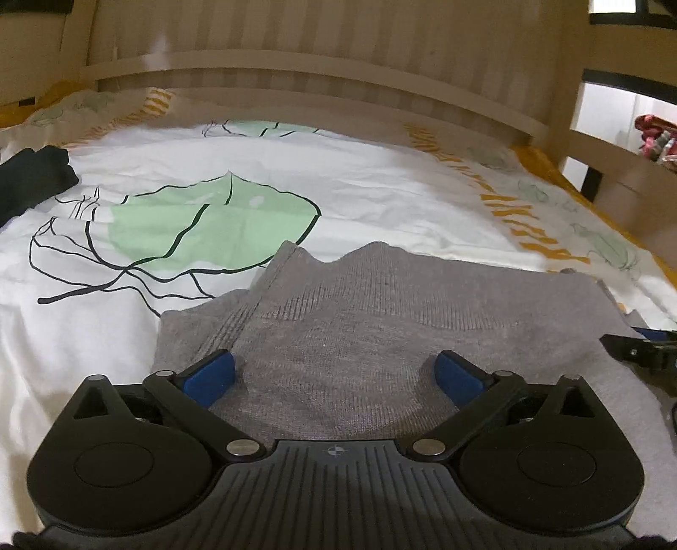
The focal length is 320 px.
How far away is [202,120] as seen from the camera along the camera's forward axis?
665 millimetres

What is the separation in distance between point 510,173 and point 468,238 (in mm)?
560

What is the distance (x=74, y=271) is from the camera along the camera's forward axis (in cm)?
16.3

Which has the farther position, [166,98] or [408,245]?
[166,98]

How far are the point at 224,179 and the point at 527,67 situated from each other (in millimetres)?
1164

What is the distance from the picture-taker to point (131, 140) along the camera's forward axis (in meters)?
0.471

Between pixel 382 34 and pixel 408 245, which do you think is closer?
pixel 408 245

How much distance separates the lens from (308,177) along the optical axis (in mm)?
405

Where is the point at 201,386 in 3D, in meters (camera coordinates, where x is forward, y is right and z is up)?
(0.098, -0.046, -0.036)

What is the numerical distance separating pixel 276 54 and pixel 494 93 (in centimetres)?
75.8

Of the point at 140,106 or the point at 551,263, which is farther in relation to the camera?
the point at 140,106

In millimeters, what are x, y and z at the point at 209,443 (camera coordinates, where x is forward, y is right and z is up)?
(61, -28, -36)

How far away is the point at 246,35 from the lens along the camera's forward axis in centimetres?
74.8

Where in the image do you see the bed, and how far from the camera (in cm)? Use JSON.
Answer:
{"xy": [381, 186], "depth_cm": 41.6}

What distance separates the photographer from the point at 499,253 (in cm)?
29.8

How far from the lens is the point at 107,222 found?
230 millimetres

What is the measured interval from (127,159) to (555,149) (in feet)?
4.168

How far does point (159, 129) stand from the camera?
56.3 cm
